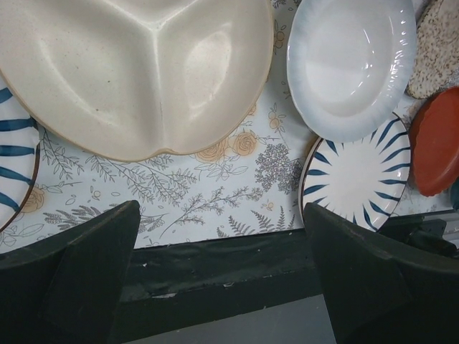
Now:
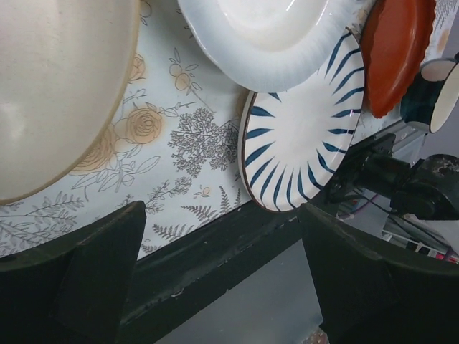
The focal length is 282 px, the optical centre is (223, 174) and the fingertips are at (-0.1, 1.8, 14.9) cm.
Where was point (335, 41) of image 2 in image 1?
[383, 120]
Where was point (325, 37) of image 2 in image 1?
[376, 116]
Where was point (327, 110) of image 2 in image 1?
[375, 174]
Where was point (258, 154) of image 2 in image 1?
[314, 189]
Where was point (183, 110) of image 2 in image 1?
[270, 141]
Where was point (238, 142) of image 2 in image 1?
[301, 176]
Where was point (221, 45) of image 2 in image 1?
[304, 103]
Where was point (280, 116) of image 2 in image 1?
[335, 166]
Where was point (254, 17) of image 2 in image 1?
[328, 94]
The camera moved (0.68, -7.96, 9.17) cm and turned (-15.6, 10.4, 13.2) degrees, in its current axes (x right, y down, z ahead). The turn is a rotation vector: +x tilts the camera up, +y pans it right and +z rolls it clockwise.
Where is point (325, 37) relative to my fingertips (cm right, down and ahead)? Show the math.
Same point in image 1: (376, 116)
Lens distortion: small
Without the rotation = (376, 116) rotated by (15.6, -10.4, -13.2) degrees = (302, 7)
Shift in y = 7 - 37 = -30 px
Pixels from centre = 7 - 174 = -167 px
Depth = (focal length · move down - pixels from centre · move ahead) / shift = (282 · (-7.96) - (-167) · 9.17) / (-30) = (-2244.72 - (-1531.39)) / (-30) = -713.33 / (-30) = 23.8 cm
Right of the camera ≈ 8.7 cm
Down from the camera ≈ -11.7 cm
From the fingertips = (right, down, depth) - fingertips = (8.7, -11.7, 23.8) - (-0.1, 1.8, 14.9) = (8.8, -13.5, 8.9) cm
Between the fingers? no
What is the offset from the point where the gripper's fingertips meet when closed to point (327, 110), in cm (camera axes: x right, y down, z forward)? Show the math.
Same point in image 1: (375, 174)
Lens distortion: small
Without the rotation = (375, 174) rotated by (15.6, -10.4, -13.2) degrees = (308, 70)
Shift in y = 70 - 110 = -40 px
Pixels from centre = 70 - 174 = -104 px
Depth = (focal length · move down - pixels from centre · move ahead) / shift = (282 · (-7.96) - (-104) · 9.17) / (-40) = (-2244.72 - (-953.68)) / (-40) = -1291.04 / (-40) = 32.3 cm
Right of the camera = (x - centre x) · depth / focal length = (327 - 223) · 32.3 / 282 = 11.9 cm
Down from the camera = (y - centre y) · depth / focal length = (110 - 174) · 32.3 / 282 = -7.3 cm
From the fingertips = (right, down, depth) - fingertips = (11.9, -7.3, 32.3) - (-0.1, 1.8, 14.9) = (12.0, -9.1, 17.4) cm
Between the fingers? no
